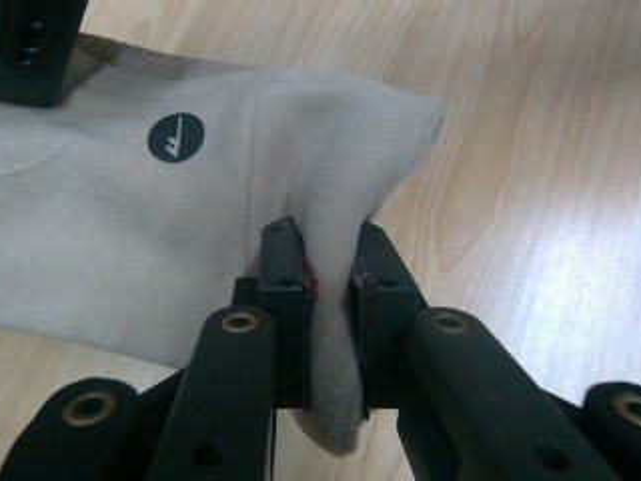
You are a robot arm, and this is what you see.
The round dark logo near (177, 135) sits 120 millimetres from the camera.
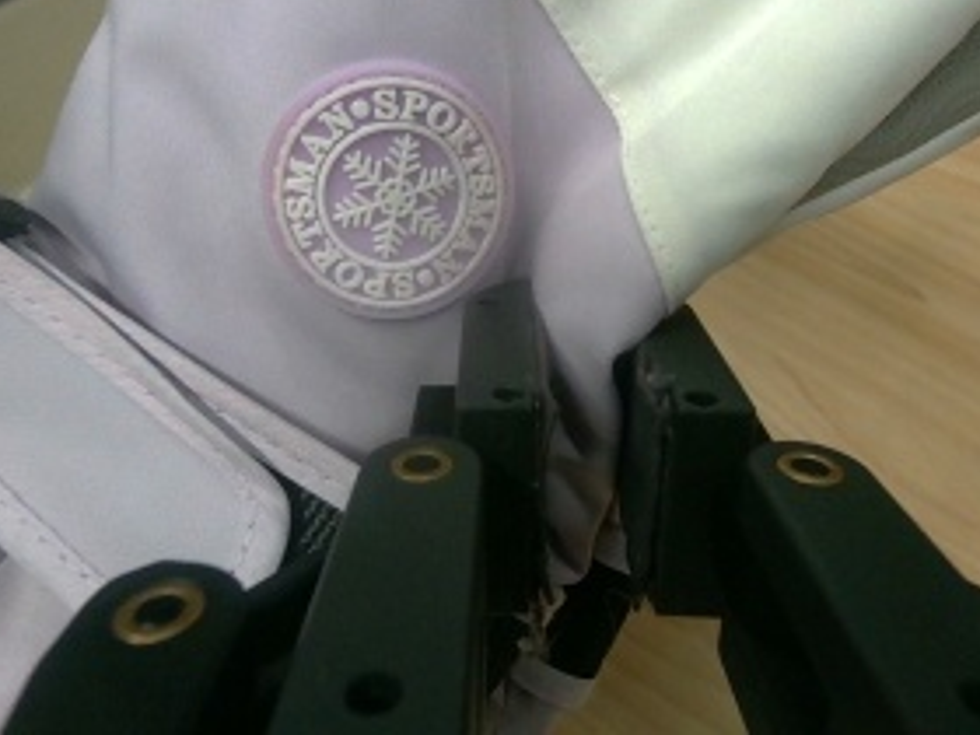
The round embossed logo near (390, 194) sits 87 millimetres from the camera.
